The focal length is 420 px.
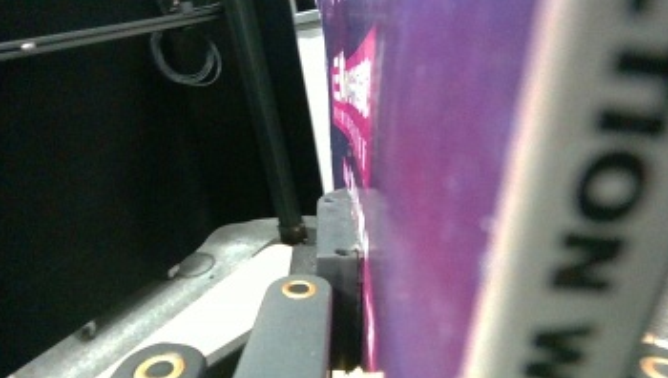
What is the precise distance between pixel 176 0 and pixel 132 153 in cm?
56.8

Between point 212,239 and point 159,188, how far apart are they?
53.4 cm

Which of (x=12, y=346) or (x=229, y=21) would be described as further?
(x=229, y=21)

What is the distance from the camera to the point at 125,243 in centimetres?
156.0

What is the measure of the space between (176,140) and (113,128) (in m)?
0.267

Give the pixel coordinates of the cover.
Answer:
(445, 159)

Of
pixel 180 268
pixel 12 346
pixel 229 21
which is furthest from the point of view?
pixel 180 268

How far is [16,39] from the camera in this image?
3.784 feet

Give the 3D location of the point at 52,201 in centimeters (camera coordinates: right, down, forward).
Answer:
(-89.4, 4.0, 130.6)

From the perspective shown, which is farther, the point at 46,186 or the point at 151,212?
the point at 151,212

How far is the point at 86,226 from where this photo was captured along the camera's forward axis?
1.415m

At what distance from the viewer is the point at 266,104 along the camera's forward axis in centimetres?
171.5

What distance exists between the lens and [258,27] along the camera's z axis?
63.85 inches

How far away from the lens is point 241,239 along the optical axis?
205.4 centimetres

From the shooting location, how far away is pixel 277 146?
5.903 feet

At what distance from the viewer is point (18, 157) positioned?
120.8 centimetres

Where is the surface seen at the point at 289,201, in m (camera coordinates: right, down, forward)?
(-0.205, 0.058, 1.902)

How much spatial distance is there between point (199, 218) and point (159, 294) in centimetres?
36.4
